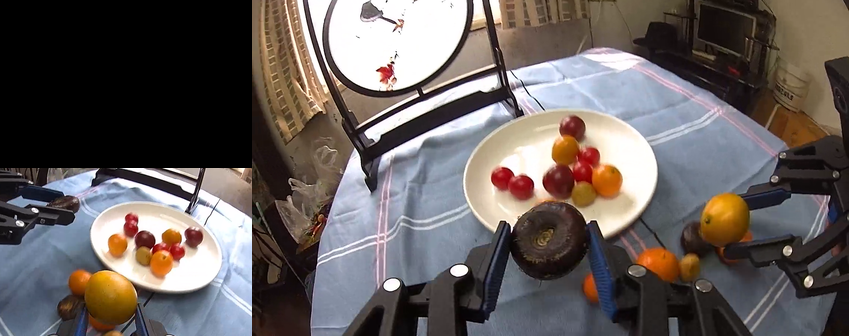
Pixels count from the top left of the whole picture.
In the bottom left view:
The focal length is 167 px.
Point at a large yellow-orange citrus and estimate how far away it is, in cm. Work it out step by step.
Pixel: (110, 296)
Opposite edges: (84, 293), (137, 302)
Size in the image = sqrt((137 - 84)^2 + (302 - 293)^2) = 54 px
Physical size: about 3.7 cm
Distance = focal length * physical size / size in the image = 167 * 3.7 / 54 = 11.4 cm
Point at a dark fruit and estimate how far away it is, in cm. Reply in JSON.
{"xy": [65, 202], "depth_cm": 17.0}
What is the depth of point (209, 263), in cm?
27.1
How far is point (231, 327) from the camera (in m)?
0.203
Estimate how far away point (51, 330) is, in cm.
19.7
